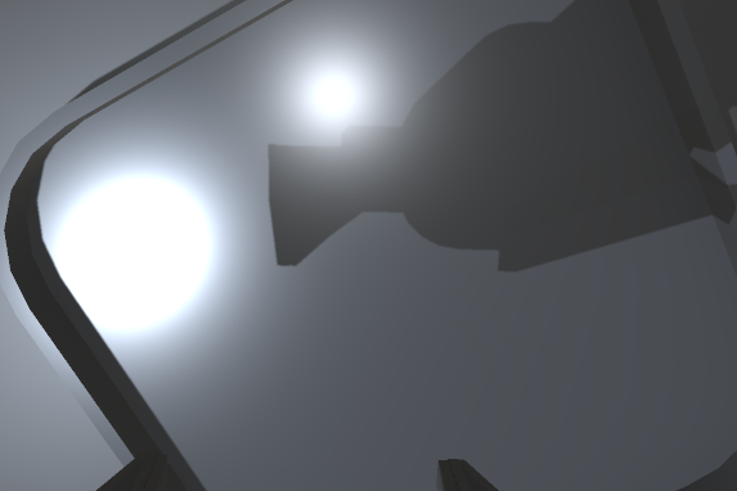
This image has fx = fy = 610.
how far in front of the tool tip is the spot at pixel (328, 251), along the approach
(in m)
0.070 metres.
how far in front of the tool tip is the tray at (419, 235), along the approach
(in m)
0.070 metres.
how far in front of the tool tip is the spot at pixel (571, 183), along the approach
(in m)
0.069 metres.
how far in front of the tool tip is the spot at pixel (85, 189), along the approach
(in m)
0.071 metres.
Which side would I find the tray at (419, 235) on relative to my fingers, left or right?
Right.
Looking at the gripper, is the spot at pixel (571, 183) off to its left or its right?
Right.
